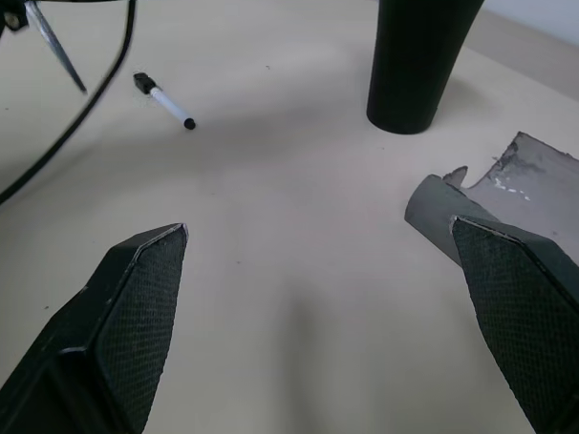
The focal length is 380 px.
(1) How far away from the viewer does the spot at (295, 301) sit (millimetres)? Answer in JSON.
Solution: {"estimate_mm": 194}
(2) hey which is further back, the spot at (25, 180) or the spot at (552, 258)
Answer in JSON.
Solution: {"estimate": "spot at (25, 180)"}
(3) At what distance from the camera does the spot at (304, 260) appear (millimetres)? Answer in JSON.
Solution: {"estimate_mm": 215}
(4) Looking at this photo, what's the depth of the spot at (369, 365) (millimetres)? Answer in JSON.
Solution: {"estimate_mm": 169}
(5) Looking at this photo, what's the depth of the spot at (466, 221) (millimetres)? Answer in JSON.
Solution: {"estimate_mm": 97}
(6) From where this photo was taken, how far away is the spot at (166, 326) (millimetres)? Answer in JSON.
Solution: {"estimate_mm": 84}
